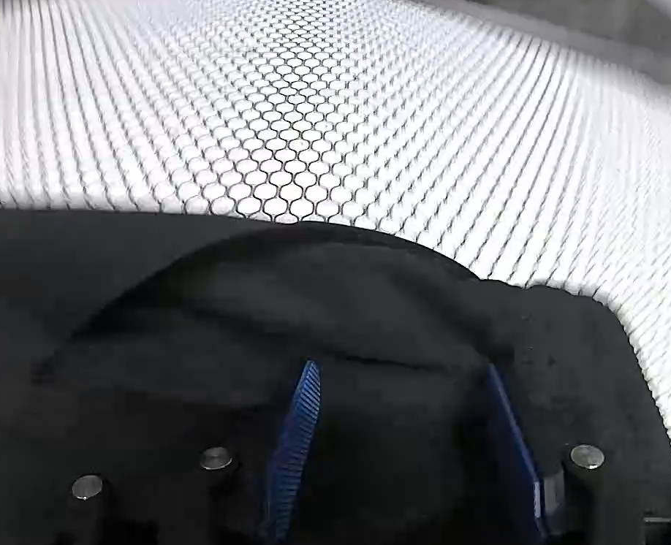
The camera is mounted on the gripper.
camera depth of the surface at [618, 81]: 32.7 centimetres
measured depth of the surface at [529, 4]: 33.9 centimetres
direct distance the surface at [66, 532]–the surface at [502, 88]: 32.5 centimetres
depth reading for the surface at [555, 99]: 28.1 centimetres
